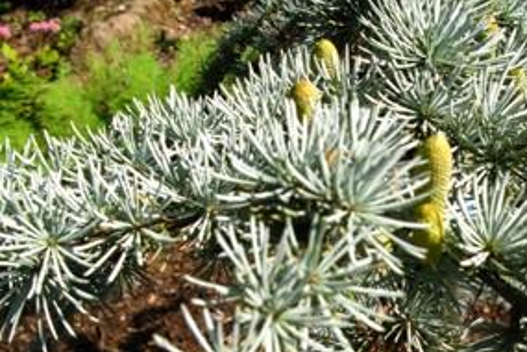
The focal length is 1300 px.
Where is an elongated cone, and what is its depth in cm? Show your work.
Position in the image: (439, 169)
Edges: (435, 134), (442, 212)
Apparent span = √((442 - 435)² + (212 - 134)²) = 78 px
Real span ≈ 4.4 cm
Distance = focal length × real span / apparent span = 1300 × 4.4 / 78 = 73.3 cm
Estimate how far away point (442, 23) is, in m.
0.776
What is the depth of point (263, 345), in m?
0.671
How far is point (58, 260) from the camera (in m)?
0.724
